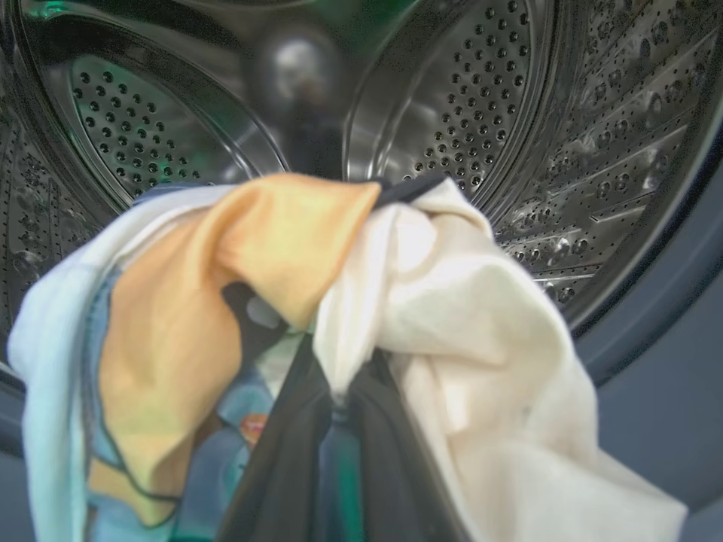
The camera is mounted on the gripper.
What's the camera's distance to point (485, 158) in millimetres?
around 428mm
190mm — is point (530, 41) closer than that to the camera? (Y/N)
N
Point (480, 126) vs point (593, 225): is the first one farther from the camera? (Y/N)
Y
